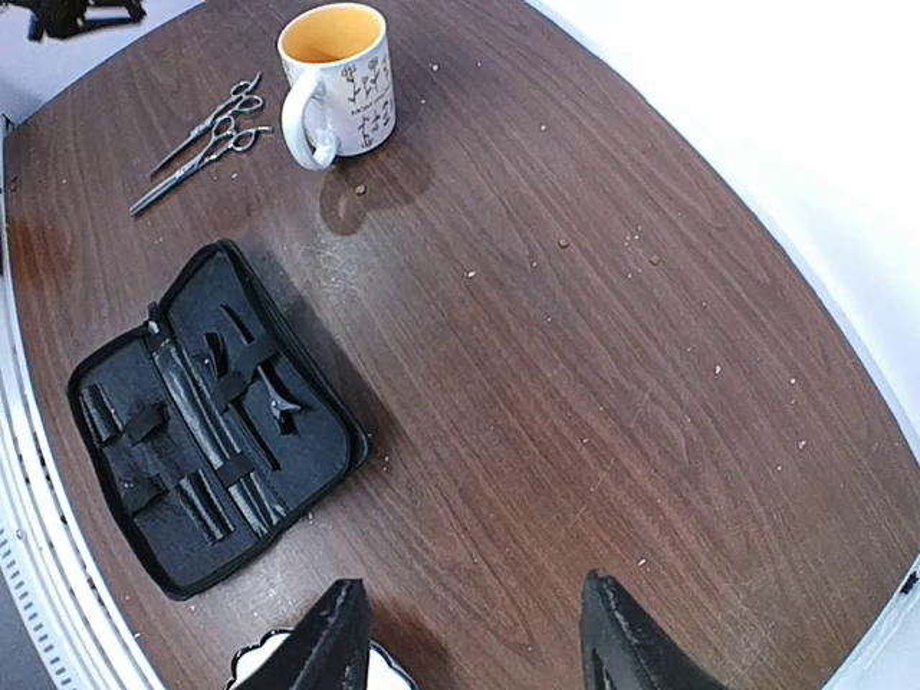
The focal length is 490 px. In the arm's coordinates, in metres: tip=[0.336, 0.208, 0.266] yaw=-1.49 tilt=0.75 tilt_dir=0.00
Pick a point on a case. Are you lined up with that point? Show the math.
Case: at (216, 427)
Where the gripper would land if lowered vertically: (450, 536)
Error right in the picture ~ -0.181 m
Error up in the picture ~ 0.073 m
Picture right, in the arm's axes = (cos(yaw), sin(yaw)) = (cos(-1.49), sin(-1.49)) = (0.081, -0.997)
Picture up, in the arm's axes = (-sin(yaw), cos(yaw)) = (0.997, 0.081)
Move = error right * picture right + error up * picture up = -0.181 * (0.081, -0.997) + 0.073 * (0.997, 0.081) = (0.058, 0.186) m
Goal = tip + move = (0.336, 0.208) + (0.058, 0.186) = (0.394, 0.394) m
Distance to move = sqrt(0.058**2 + 0.186**2) = 0.195 m
Lined up (within 0.02 m)? 0.195 >= 0.02, so no
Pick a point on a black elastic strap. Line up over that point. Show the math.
Black elastic strap: at (138, 427)
Where the gripper would land if lowered vertically: (450, 536)
Error right in the picture ~ -0.250 m
Error up in the picture ~ 0.067 m
Picture right, in the arm's axes = (cos(yaw), sin(yaw)) = (cos(-1.49), sin(-1.49)) = (0.081, -0.997)
Picture up, in the arm's axes = (-sin(yaw), cos(yaw)) = (0.997, 0.081)
Move = error right * picture right + error up * picture up = -0.250 * (0.081, -0.997) + 0.067 * (0.997, 0.081) = (0.047, 0.255) m
Goal = tip + move = (0.336, 0.208) + (0.047, 0.255) = (0.383, 0.463) m
Distance to move = sqrt(0.047**2 + 0.255**2) = 0.259 m
Already lined up (within 0.02 m)? 0.259 >= 0.02, so no
